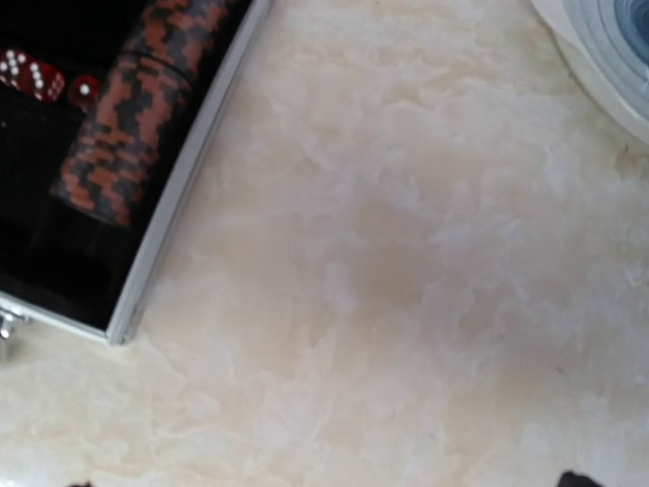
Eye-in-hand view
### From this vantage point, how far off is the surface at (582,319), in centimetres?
26.0 centimetres

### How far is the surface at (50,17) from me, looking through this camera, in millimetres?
229 millimetres

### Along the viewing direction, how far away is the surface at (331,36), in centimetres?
26.8 centimetres

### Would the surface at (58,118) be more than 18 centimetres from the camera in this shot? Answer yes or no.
yes

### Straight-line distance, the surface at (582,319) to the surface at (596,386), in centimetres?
3.7 centimetres

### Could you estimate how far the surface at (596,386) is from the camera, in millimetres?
255 millimetres

